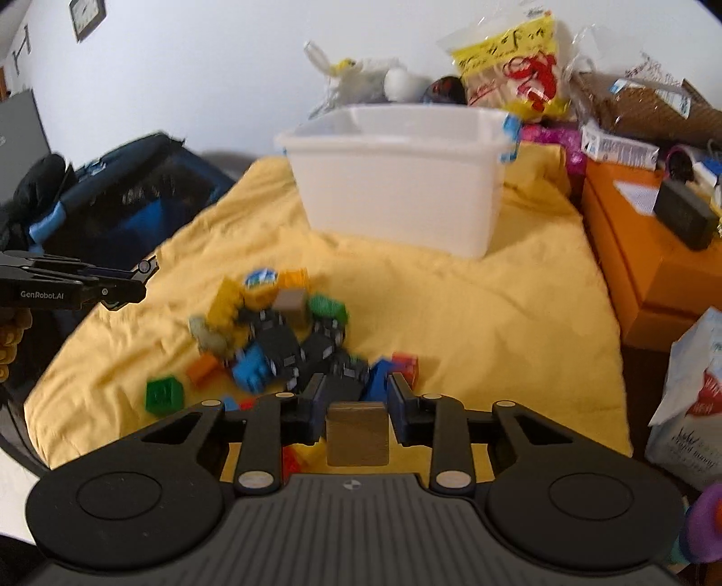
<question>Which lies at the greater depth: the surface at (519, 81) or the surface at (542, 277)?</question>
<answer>the surface at (519, 81)</answer>
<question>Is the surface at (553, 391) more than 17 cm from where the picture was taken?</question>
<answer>yep</answer>
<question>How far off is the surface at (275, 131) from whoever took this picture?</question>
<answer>94.2 cm</answer>
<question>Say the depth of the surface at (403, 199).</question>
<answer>34.6 cm</answer>
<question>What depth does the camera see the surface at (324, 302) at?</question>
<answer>31.8 cm</answer>
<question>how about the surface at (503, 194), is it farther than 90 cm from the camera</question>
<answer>nope</answer>
